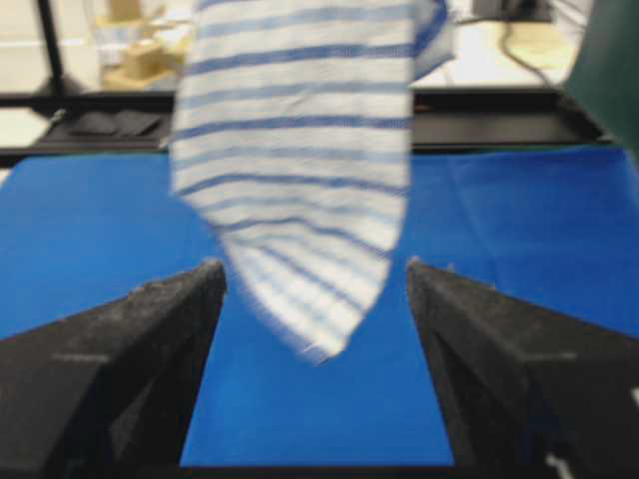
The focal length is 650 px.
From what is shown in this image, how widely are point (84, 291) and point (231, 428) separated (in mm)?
205

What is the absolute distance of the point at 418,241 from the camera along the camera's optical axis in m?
0.632

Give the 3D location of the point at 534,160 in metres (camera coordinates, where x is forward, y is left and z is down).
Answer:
(0.759, -0.256, -0.105)

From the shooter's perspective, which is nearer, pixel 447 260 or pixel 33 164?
pixel 447 260

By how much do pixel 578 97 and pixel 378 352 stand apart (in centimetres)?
56.4

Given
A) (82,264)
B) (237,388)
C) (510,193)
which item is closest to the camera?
(237,388)

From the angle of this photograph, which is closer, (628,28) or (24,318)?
(24,318)

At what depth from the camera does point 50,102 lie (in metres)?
0.895

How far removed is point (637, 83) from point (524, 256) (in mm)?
298

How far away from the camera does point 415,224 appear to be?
0.658 metres

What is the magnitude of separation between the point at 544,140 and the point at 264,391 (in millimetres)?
520

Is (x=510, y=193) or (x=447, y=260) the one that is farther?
(x=510, y=193)

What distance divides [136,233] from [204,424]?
0.836ft

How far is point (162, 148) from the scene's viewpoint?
0.776 m

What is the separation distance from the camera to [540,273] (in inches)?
23.25

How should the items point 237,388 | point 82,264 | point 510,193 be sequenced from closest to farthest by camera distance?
point 237,388 < point 82,264 < point 510,193

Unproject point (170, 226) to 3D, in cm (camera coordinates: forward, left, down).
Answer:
(65.3, 14.6, -2.4)

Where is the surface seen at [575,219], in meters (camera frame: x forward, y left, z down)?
(0.666, -0.267, -0.031)

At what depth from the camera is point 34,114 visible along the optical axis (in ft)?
2.937

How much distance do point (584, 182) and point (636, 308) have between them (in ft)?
0.711

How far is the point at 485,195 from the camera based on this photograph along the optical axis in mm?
704

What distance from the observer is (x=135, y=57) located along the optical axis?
2.671m

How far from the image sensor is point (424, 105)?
918 mm
